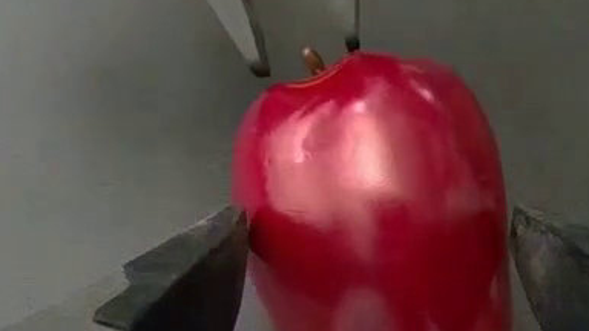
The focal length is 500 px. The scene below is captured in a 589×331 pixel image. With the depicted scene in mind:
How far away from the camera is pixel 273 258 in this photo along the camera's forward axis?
0.361 feet

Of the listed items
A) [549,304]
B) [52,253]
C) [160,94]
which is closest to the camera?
[549,304]

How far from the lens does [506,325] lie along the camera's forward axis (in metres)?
0.110

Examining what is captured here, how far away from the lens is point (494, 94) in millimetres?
190

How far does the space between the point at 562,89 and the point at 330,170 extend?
0.449 ft

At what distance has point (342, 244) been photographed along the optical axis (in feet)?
0.321

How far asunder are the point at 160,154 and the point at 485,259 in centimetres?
12.2

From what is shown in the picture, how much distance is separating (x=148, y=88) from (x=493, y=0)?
0.156 meters

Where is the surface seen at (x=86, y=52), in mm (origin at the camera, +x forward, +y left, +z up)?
(212, 86, 47)

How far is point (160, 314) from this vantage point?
0.221 ft

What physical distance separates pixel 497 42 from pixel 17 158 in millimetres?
193

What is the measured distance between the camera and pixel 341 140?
0.334 ft

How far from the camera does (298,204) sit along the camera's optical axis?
0.339ft

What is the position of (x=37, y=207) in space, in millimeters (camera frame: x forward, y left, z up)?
(173, 85, -14)

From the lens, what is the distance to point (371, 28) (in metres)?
0.212

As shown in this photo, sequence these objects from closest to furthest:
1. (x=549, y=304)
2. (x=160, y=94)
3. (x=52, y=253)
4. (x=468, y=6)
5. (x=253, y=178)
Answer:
(x=549, y=304) < (x=253, y=178) < (x=52, y=253) < (x=160, y=94) < (x=468, y=6)

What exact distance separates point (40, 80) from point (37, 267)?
8.1 cm

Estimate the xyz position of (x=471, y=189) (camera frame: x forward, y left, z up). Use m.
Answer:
(0.099, -0.036, -0.005)

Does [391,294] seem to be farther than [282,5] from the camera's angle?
No

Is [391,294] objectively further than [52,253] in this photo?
No

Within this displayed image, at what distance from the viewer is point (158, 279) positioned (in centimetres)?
7.2

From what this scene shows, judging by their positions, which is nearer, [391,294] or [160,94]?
[391,294]

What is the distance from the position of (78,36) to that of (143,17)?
2.8cm
